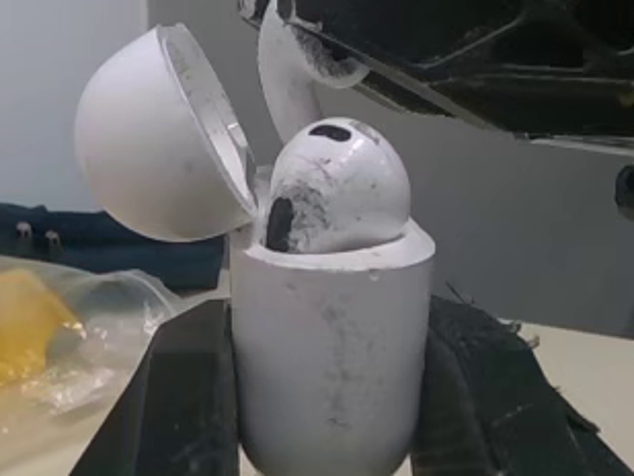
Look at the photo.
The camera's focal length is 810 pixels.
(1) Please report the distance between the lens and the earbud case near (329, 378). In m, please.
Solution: approx. 0.076 m
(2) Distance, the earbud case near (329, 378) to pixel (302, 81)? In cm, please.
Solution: approx. 3.1 cm
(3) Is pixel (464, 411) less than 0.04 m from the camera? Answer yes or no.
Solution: no
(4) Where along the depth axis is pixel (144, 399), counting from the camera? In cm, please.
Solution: approx. 7.2 cm
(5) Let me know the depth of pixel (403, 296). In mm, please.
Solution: approx. 76 mm
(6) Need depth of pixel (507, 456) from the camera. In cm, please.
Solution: approx. 6.5 cm
